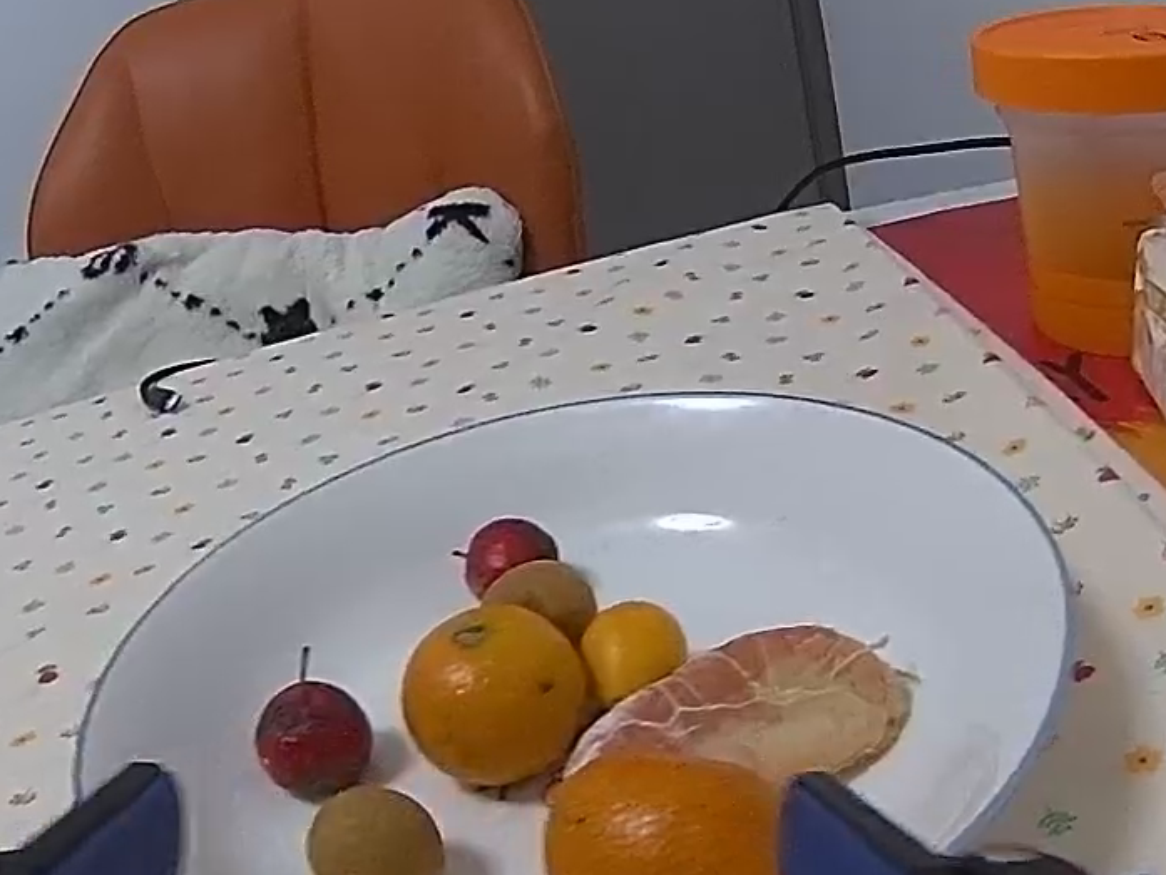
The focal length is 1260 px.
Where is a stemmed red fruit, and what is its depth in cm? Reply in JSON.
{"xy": [310, 735], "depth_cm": 26.3}
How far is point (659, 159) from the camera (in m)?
1.767
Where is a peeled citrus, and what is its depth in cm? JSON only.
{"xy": [750, 706], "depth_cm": 23.8}
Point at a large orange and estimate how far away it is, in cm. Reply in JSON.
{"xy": [666, 860], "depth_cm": 18.8}
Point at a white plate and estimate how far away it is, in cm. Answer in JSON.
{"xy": [775, 480], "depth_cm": 30.7}
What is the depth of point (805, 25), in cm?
169.3
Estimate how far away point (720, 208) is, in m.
1.806
